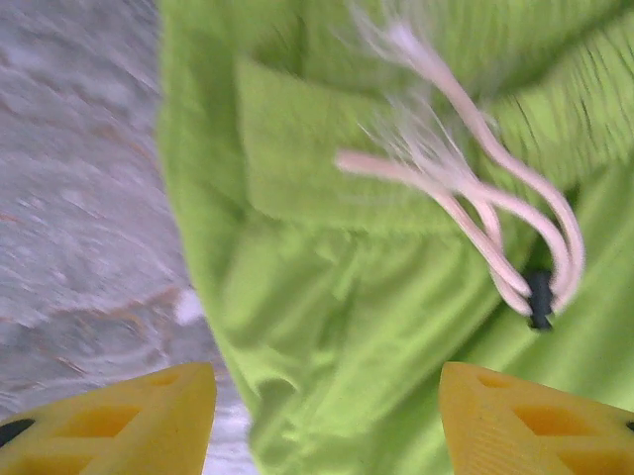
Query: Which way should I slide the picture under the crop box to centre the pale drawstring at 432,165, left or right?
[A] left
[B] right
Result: A
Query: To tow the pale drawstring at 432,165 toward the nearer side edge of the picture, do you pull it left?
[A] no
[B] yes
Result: A
